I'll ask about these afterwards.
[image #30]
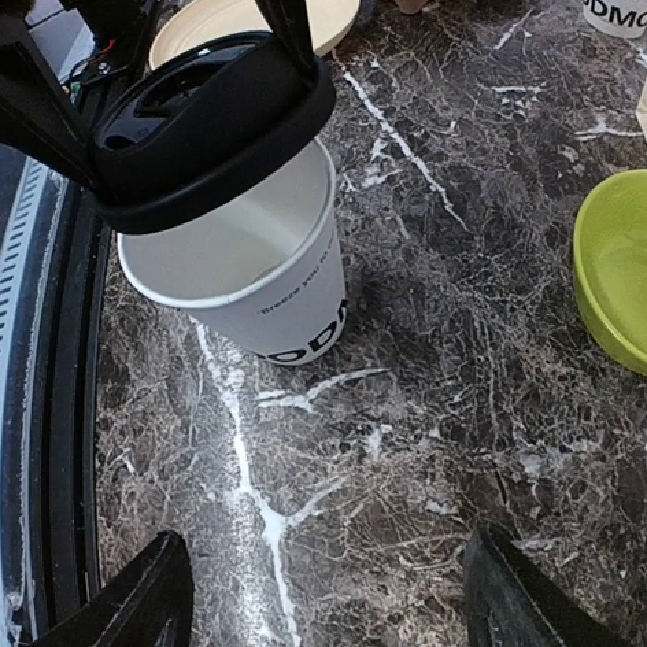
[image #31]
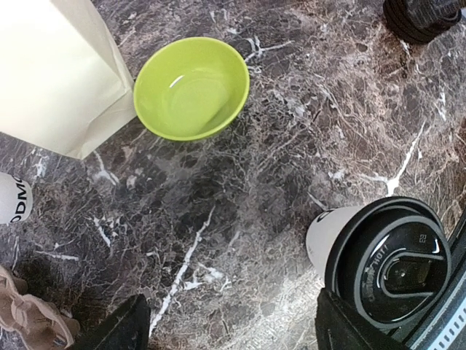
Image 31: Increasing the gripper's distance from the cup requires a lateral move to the right.
